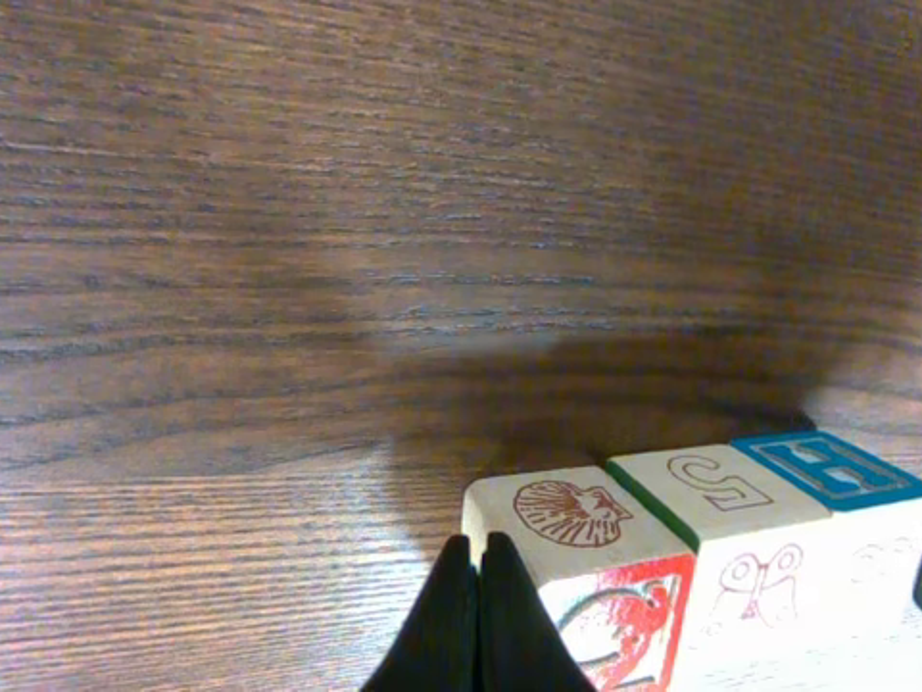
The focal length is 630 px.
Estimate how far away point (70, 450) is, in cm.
9.1
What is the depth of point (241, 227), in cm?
9.1
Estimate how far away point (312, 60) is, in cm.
8.8
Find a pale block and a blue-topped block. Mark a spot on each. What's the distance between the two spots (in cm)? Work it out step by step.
Pale block: pixel (607, 560), depth ~ 9.5 cm
Blue-topped block: pixel (834, 471), depth ~ 12.5 cm
Difference in the image plane ~ 5.2 cm
Depth difference = 12.5 - 9.5 = 3.0 cm
Distance = sqrt(difference in the image plane**2 + depth difference**2) = sqrt(5.2**2 + 3.0**2) = 6.0 cm
